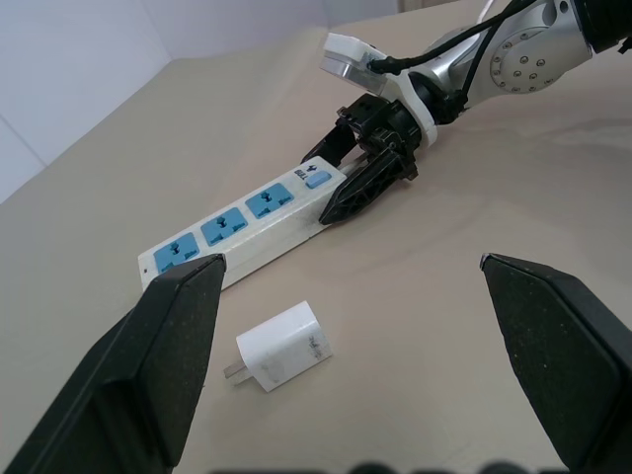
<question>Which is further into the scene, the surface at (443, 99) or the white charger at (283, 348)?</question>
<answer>the surface at (443, 99)</answer>
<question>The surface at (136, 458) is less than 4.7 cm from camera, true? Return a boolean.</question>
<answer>false</answer>
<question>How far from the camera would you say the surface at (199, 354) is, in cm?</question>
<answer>8.4 cm</answer>
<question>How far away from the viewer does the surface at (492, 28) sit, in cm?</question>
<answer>27.4 cm</answer>
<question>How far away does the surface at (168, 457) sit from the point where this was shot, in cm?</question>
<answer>6.8 cm</answer>
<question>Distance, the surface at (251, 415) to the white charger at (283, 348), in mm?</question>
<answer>52 mm</answer>
